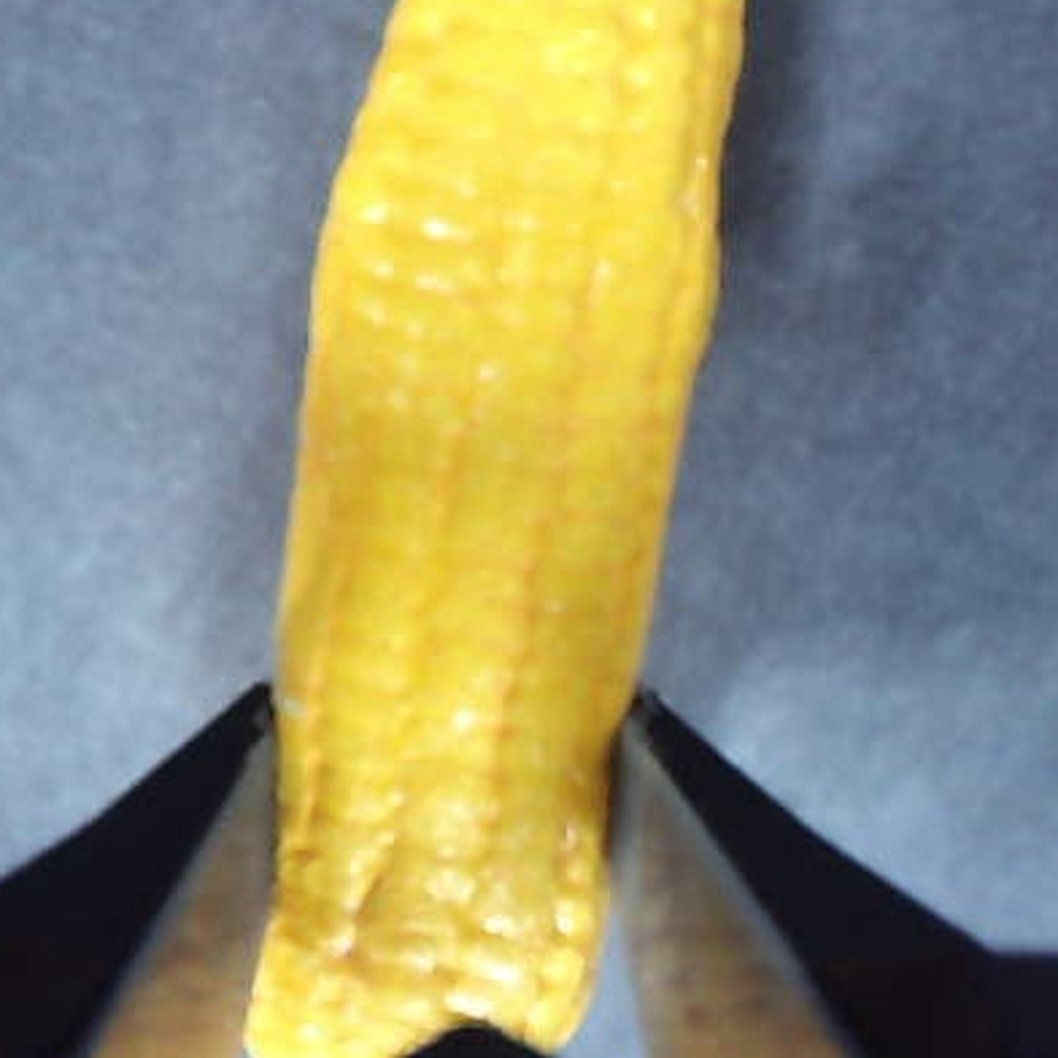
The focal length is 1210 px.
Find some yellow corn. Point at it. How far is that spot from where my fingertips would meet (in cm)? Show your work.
Where the fingertips would meet: pixel (457, 714), depth ≈ 13.4 cm
Yellow corn: pixel (519, 255), depth ≈ 10.7 cm
Forward = object depth − fingertip depth = 10.7 − 13.4 = -2.7 cm
Right of the fingertips ≈ 0.5 cm
Down from the fingertips ≈ -4.6 cm
Distance = √(forward² + right² + down²) = √((-2.7)² + 0.5² + (-4.6)²) = 5.4 cm
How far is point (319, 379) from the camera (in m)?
0.114
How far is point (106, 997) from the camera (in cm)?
7.0
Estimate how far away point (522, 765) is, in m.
0.114
